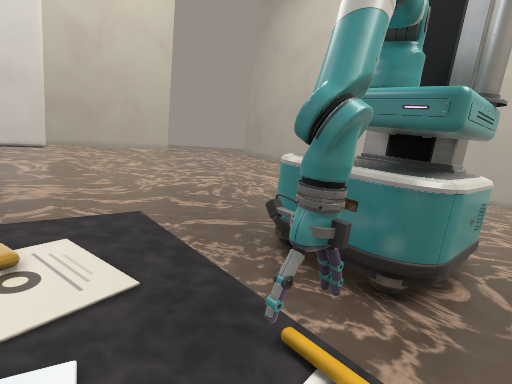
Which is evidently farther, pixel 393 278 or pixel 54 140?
pixel 54 140

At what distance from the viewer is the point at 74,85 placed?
236.2 centimetres

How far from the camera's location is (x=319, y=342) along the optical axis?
414 millimetres

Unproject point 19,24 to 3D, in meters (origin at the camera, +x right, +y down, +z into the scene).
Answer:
(-1.500, -1.062, 1.865)

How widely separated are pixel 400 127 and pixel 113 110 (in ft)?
8.538

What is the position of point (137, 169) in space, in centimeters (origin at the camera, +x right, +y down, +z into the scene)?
(-68.0, -12.9, 168.9)

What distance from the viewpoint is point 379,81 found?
2.129ft

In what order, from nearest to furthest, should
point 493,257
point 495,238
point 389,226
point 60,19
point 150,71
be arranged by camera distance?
1. point 389,226
2. point 493,257
3. point 495,238
4. point 60,19
5. point 150,71

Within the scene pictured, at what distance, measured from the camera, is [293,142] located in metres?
3.037

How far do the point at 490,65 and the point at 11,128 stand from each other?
8.228ft

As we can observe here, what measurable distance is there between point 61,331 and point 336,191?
1.276ft

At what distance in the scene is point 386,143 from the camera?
87.7cm

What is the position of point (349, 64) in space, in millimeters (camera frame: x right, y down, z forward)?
(103, -140, 324)

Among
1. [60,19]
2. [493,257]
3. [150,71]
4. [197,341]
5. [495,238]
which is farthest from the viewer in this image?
[150,71]

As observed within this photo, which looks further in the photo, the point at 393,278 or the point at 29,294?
the point at 393,278

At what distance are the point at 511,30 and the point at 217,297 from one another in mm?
794

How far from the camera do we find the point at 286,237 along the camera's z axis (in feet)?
2.426

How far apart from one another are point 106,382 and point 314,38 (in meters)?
3.054

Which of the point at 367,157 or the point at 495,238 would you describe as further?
the point at 495,238

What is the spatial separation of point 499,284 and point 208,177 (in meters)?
1.346

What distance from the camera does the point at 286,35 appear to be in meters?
3.030

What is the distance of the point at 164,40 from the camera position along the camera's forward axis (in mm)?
2748

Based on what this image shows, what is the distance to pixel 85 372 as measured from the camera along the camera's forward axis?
323 millimetres
